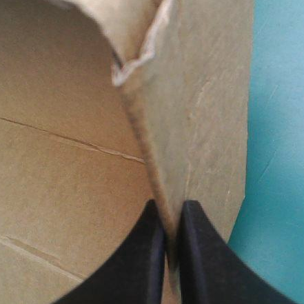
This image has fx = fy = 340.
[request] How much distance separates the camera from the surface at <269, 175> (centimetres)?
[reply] Along the camera's viewing axis, the surface at <269, 175> is 26.9 centimetres out.
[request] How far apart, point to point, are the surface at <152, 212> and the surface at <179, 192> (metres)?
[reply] As the crow flies, the surface at <152, 212> to the surface at <179, 192> is 0.010 metres.
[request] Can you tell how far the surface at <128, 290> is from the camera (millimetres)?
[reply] The surface at <128, 290> appears at a camera distance of 69 millimetres.
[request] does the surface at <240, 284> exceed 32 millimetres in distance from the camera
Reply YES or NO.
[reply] YES.
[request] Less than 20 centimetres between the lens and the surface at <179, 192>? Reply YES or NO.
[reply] YES.
